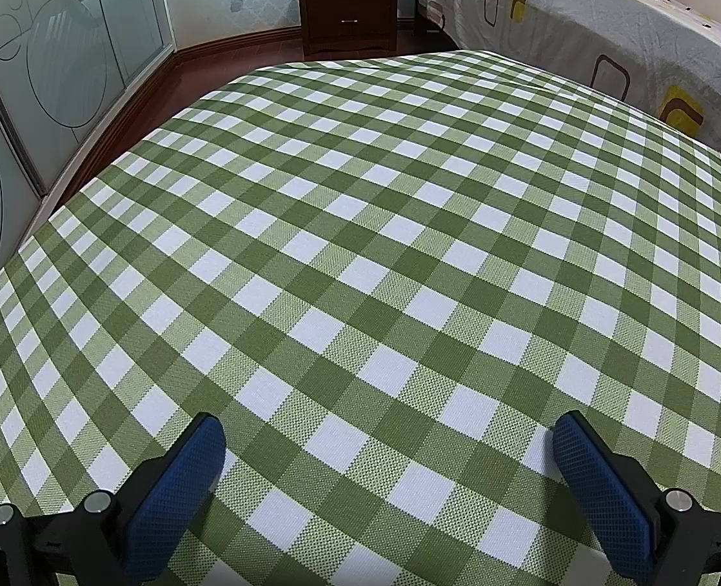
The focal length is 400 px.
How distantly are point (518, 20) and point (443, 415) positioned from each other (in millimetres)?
1015

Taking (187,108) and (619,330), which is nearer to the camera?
(619,330)

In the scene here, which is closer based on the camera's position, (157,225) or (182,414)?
(182,414)

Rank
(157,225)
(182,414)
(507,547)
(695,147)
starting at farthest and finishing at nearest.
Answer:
(695,147) > (157,225) > (182,414) > (507,547)

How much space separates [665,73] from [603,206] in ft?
1.550

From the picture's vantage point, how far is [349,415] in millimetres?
116

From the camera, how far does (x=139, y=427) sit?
0.114 meters

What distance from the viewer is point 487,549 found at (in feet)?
0.287

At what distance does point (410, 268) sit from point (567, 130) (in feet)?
0.533

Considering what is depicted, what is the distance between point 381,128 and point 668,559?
22.9cm

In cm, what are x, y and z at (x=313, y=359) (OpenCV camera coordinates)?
(-1.5, 2.1, 12.8)

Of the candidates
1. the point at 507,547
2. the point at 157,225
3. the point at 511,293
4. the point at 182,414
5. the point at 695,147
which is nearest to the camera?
the point at 507,547

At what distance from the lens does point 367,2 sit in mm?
1459

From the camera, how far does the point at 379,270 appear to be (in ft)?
0.491

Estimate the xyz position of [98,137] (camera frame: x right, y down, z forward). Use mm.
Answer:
(-996, -585, 1173)

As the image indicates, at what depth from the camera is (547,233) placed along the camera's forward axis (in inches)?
6.25

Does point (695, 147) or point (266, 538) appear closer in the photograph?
point (266, 538)

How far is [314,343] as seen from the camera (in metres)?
0.132

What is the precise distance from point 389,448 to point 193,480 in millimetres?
56

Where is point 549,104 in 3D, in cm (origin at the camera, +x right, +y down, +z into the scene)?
(13.2, -13.7, 23.8)

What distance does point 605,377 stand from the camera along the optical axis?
0.380ft

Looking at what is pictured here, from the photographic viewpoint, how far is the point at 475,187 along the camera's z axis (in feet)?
0.587

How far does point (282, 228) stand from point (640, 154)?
0.744 feet
